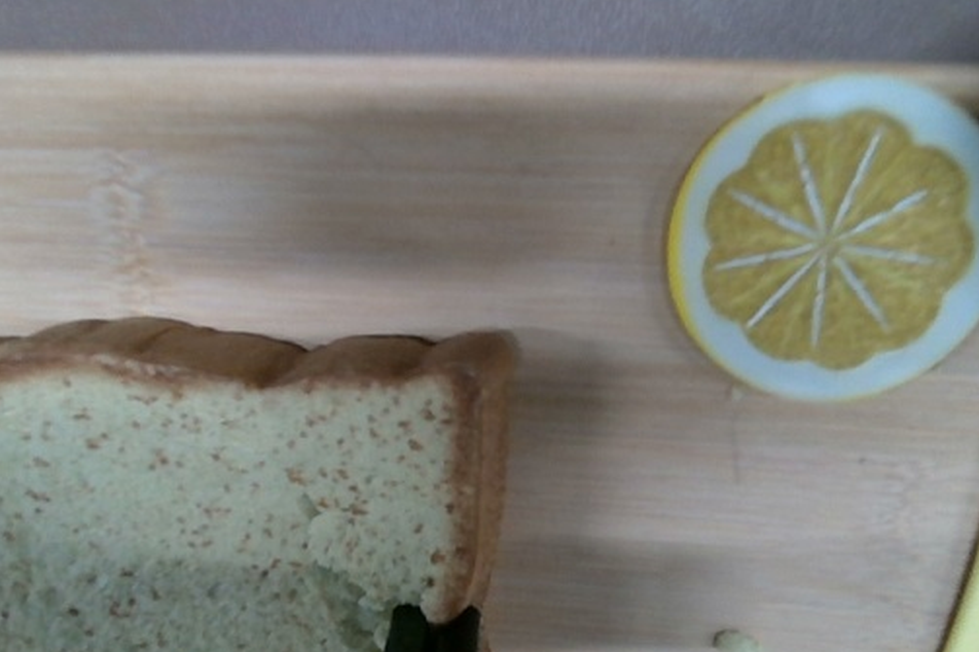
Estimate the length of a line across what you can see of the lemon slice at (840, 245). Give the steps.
True span ~ 5.8 cm
Edges: (840, 76), (840, 398)
Apparent span = 398 - 76 = 322 px
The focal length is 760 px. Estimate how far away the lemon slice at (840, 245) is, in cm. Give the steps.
Distance from the camera = focal length * true span / apparent span = 760 * 5.8 / 322 = 13.7 cm
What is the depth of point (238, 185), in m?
0.144
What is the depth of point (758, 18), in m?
0.134
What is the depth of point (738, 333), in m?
0.141
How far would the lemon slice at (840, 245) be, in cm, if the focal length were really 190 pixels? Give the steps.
Distance from the camera = focal length * true span / apparent span = 190 * 5.8 / 322 = 3.4 cm
